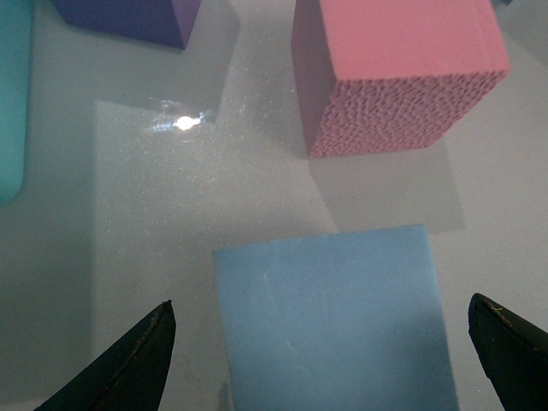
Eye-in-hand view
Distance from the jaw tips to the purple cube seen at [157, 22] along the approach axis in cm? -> 10.8 cm
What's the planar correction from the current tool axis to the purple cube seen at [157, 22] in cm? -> Left: 6.4 cm, then up: 6.7 cm
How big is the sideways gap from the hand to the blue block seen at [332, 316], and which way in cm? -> Right: 0.5 cm
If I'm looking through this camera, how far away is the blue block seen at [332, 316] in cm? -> 9.2 cm
